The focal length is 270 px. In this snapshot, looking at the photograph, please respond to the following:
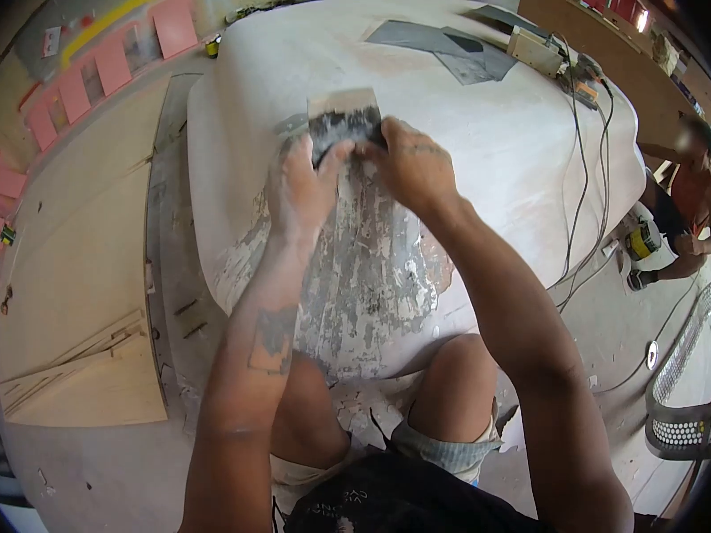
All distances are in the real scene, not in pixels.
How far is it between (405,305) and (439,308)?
2.42 inches

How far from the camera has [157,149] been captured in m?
1.174

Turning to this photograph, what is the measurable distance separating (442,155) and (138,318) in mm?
999

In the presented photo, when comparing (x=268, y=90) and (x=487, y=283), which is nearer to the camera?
(x=487, y=283)

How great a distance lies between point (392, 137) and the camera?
27.7 cm

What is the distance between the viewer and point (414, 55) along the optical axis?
0.426 meters

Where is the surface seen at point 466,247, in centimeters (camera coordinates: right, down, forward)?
(11.1, -1.8, 25.7)

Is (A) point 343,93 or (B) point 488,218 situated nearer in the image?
(A) point 343,93

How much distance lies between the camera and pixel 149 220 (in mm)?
983

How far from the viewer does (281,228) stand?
0.285 metres

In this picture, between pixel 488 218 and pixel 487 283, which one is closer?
pixel 487 283

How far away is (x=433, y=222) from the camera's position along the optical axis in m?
0.276

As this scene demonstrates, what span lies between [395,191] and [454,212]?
0.227ft

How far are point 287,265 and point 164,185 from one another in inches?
48.64

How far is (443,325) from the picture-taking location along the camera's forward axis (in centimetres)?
44.2

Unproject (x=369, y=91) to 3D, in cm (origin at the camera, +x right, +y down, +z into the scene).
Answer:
(1.8, -19.8, 26.3)

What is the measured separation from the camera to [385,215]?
1.214ft

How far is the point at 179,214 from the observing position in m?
0.997

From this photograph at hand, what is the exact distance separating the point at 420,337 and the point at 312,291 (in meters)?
0.193

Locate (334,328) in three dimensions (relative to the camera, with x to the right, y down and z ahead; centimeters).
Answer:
(-3.3, 10.0, 42.9)

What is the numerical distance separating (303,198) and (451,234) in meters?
0.159
